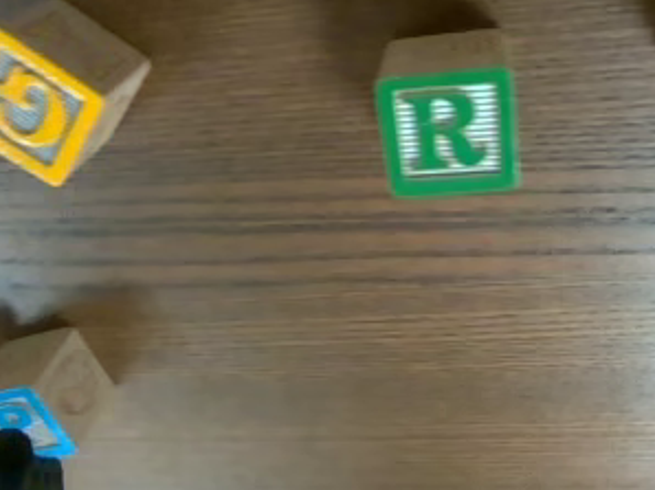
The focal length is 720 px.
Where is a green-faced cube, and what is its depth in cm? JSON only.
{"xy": [447, 108], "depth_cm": 16.2}
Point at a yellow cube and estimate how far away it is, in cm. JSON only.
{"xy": [56, 75], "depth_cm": 16.6}
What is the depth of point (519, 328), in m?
0.23
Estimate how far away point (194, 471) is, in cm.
27.3
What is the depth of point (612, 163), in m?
0.20
